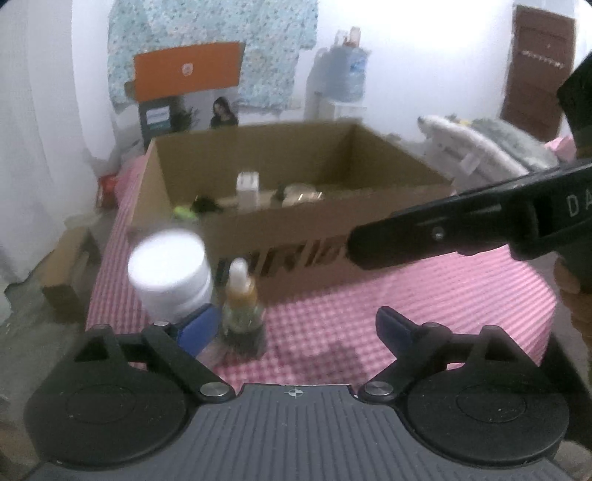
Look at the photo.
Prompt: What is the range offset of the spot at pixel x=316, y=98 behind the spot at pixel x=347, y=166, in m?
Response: 1.232

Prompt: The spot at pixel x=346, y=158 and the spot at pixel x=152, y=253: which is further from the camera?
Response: spot at pixel x=346, y=158

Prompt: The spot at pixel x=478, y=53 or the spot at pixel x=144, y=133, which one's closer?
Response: spot at pixel x=144, y=133

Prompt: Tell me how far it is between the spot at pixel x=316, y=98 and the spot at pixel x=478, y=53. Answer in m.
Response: 1.711

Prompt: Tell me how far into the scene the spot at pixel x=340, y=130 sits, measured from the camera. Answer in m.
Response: 0.388

